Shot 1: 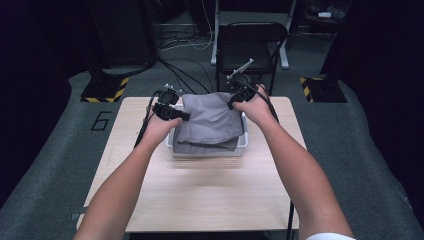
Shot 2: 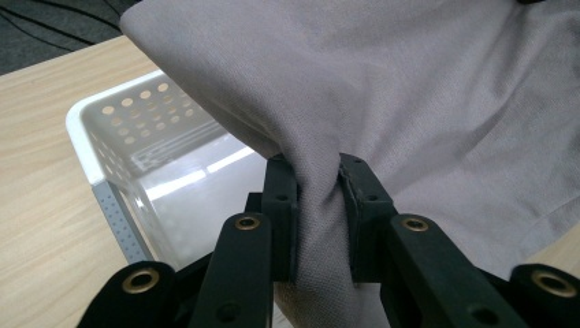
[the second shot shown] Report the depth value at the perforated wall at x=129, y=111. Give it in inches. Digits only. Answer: 9.4
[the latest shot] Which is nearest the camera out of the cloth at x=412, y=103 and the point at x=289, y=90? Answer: point at x=289, y=90
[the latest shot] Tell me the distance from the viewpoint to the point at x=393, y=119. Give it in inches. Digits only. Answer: 5.1
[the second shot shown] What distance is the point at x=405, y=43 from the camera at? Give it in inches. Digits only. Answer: 5.6
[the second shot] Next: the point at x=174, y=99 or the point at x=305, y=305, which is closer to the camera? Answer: point at x=305, y=305
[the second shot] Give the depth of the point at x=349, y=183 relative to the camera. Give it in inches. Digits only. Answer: 3.3
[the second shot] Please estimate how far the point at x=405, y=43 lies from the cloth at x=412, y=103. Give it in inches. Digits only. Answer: 1.3
